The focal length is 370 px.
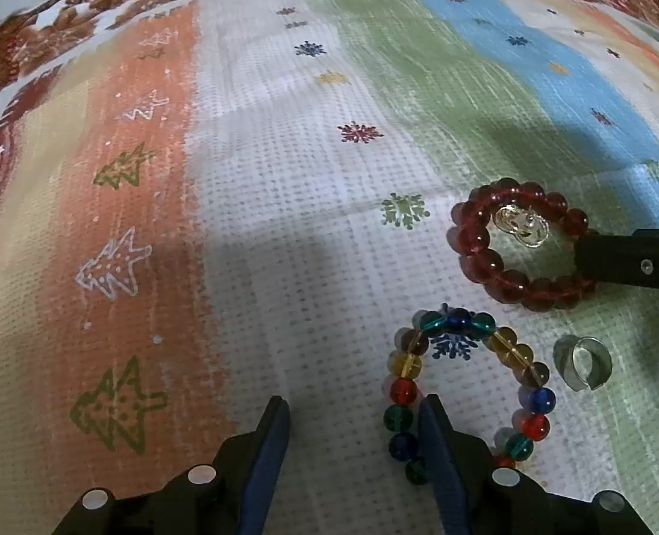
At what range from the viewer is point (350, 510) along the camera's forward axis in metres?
0.096

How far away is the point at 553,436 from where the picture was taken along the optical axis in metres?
0.103

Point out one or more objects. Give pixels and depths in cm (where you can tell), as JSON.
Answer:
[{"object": "striped cloth", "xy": [287, 160], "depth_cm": 17.6}, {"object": "multicoloured bead bracelet", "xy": [467, 389]}, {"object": "dark red bead bracelet", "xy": [485, 257]}, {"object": "small gold-toned charm", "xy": [521, 227], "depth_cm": 15.0}]

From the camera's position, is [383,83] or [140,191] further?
[383,83]

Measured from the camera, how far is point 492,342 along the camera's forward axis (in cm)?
12.2

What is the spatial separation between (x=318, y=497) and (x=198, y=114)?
0.697 feet

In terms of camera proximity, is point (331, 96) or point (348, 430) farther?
point (331, 96)

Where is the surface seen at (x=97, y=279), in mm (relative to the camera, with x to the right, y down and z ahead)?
(-107, 2, 147)

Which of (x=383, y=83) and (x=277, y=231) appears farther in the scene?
(x=383, y=83)

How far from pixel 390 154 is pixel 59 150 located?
0.233 metres

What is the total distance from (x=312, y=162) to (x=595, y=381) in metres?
0.158

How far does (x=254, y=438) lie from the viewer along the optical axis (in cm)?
8.9

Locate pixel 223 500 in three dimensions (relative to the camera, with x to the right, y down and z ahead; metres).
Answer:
(-0.024, 0.049, 0.066)

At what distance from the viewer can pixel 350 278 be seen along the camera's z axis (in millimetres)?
140

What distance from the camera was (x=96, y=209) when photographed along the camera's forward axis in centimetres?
17.1

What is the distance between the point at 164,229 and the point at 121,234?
0.99 inches

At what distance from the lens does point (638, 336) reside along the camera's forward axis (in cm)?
11.9

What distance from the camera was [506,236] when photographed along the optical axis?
14.7 centimetres
